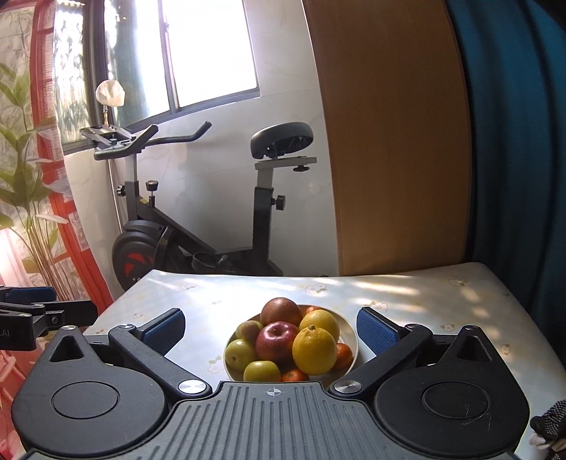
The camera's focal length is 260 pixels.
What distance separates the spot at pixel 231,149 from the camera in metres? 1.118
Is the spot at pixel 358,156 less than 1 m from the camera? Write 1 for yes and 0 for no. 1
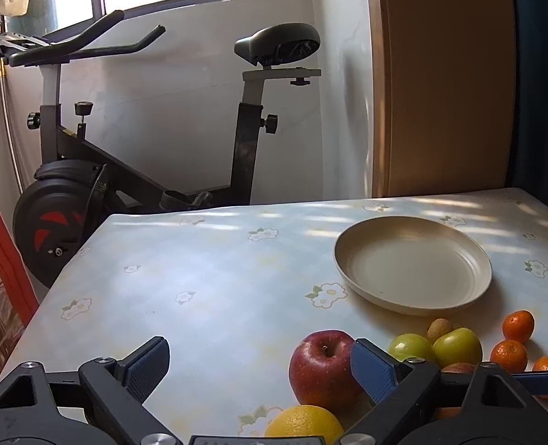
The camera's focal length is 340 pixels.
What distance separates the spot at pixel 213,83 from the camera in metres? 1.064
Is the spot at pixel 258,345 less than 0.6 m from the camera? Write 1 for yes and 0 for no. 1
